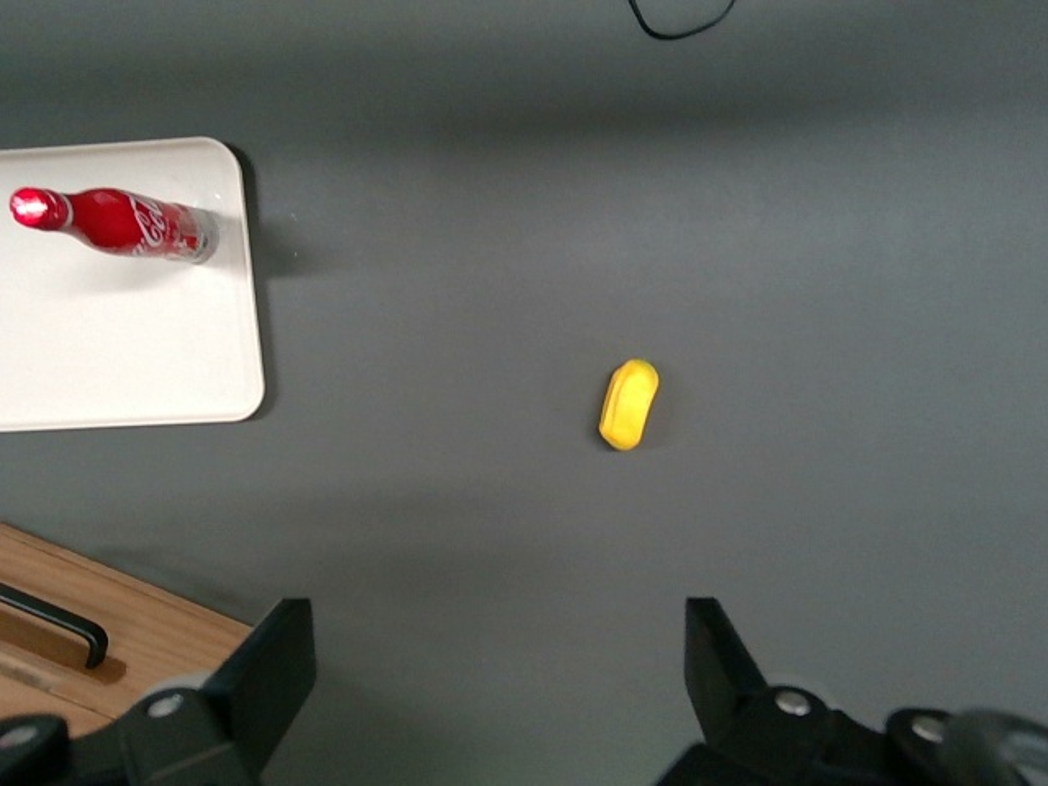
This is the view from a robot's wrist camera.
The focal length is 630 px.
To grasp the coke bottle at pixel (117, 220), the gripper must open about 5.1 centimeters.
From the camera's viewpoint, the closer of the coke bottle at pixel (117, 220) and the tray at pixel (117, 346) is the coke bottle.
